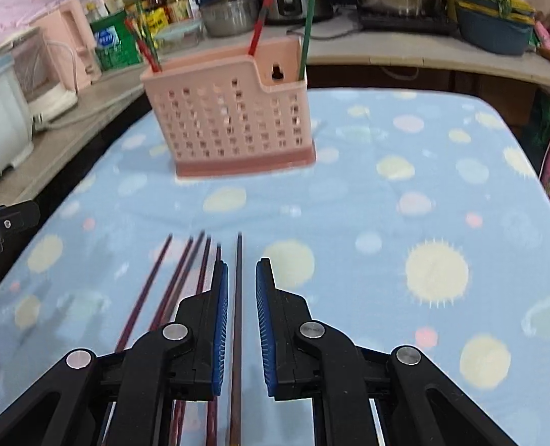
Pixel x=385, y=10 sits 648mm from the camera.
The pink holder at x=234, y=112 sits 326mm from the camera.
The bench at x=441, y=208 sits 294mm from the camera.
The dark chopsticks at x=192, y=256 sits 305mm from the camera.
